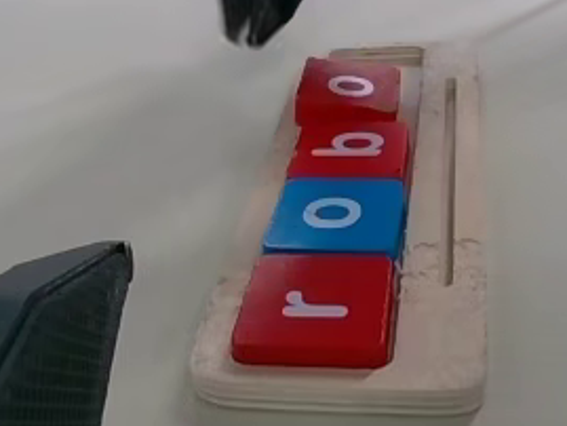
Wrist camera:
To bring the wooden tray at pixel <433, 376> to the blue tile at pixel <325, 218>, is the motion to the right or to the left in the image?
left
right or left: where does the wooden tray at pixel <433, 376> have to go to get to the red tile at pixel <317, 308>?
left
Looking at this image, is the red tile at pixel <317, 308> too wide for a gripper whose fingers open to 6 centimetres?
no
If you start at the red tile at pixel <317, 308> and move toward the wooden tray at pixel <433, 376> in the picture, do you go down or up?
down
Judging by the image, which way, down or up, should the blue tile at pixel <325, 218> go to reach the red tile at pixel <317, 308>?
down
